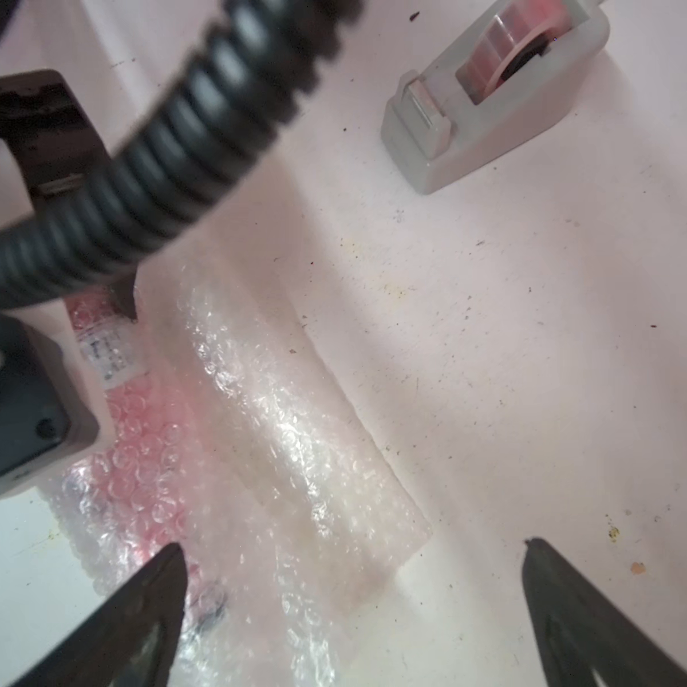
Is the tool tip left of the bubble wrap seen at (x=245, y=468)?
No.
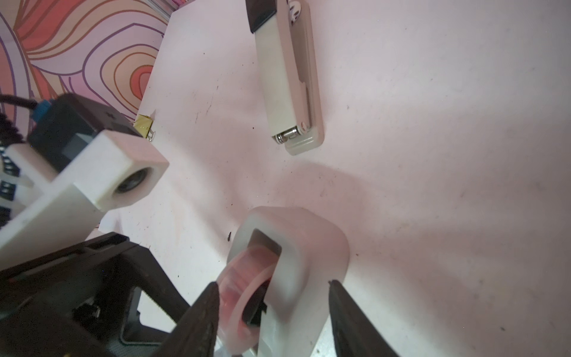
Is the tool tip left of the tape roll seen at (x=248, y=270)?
No.
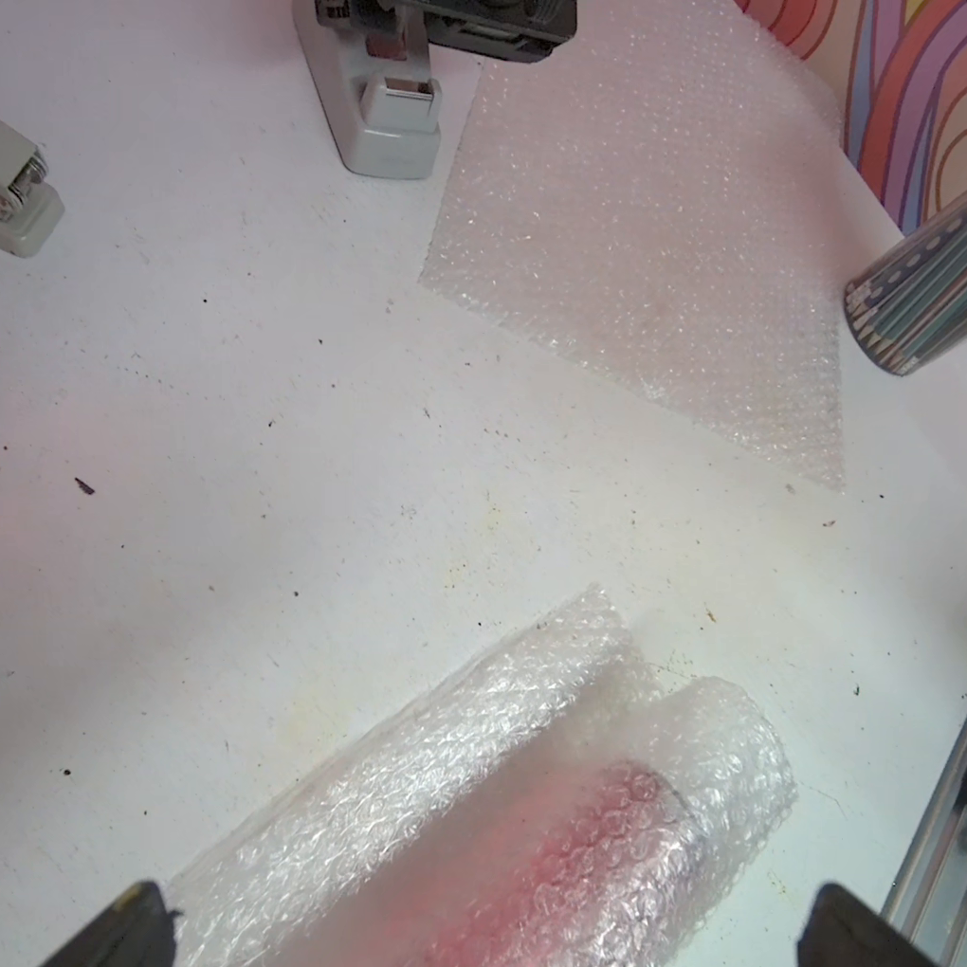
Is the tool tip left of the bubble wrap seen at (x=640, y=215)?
Yes.
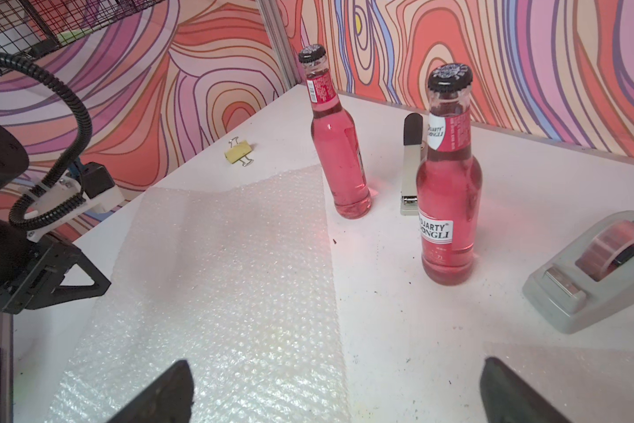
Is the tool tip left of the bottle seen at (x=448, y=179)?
Yes.
